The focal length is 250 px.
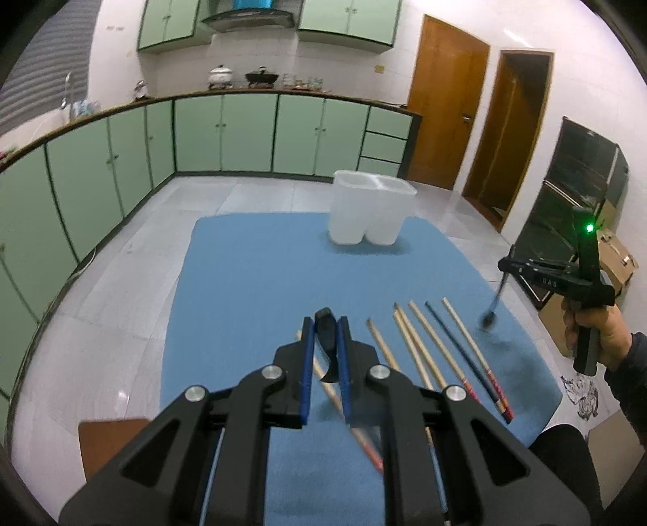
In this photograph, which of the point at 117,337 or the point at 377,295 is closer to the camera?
the point at 377,295

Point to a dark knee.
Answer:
(566, 445)

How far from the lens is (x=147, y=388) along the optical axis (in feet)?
1.94

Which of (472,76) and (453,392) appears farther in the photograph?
(472,76)

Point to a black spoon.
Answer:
(328, 356)

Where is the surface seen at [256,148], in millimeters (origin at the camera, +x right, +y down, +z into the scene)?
(-580, -979, 1870)

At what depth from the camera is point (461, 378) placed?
10.58 inches

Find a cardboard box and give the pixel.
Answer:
(619, 255)

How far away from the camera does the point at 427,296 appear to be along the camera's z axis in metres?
0.39

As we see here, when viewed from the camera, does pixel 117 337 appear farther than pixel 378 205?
Yes

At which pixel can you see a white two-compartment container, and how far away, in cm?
(372, 215), 44.7 cm

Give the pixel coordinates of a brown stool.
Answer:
(109, 441)

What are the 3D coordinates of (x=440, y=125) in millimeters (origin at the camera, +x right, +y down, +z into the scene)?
(1277, -1544, 2218)

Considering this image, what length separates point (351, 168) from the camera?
2.04 metres

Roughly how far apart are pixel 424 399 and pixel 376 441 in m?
0.20

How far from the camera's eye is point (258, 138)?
1.82 metres

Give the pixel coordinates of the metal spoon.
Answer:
[495,295]

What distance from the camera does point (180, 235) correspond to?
1245mm

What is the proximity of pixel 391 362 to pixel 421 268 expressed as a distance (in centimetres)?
22.8

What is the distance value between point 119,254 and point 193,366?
4.204ft

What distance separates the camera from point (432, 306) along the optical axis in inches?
14.79

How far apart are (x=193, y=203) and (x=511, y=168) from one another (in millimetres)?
3440

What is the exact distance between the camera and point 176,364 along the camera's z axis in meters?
0.23
